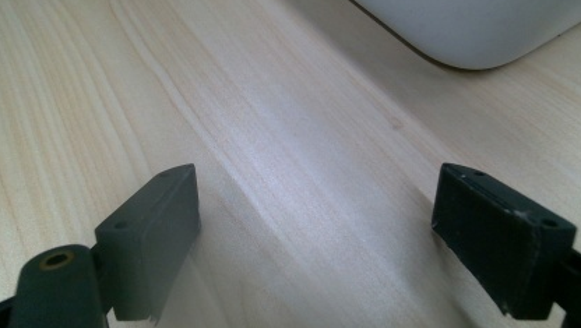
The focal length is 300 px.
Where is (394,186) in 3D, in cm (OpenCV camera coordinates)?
(3.7, 0.8, 10.8)

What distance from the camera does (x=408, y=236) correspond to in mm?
99

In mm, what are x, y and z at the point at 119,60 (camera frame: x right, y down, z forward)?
(-80, -48, 140)

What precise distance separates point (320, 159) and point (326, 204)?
18mm

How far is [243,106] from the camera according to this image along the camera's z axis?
126mm

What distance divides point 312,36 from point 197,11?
0.204ft

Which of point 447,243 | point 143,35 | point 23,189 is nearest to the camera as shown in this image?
point 447,243

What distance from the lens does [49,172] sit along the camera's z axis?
114mm

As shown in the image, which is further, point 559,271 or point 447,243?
point 447,243

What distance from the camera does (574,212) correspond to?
0.102 m

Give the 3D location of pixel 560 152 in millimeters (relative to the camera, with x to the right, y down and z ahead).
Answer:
(101, -4, 113)

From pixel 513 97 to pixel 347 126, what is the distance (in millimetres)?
72

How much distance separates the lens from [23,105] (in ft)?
0.426

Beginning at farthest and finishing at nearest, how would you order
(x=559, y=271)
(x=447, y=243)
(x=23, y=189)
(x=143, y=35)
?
(x=143, y=35), (x=23, y=189), (x=447, y=243), (x=559, y=271)

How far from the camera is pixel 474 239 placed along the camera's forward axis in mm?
70

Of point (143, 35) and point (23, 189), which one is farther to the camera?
point (143, 35)

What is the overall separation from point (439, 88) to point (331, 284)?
9.3 cm

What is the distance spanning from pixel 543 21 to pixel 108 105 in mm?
170

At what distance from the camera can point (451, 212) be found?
0.258ft

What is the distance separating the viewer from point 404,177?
10.9 cm

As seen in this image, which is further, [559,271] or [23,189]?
[23,189]

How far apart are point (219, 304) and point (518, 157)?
118 millimetres

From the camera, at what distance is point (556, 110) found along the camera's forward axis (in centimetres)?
12.3
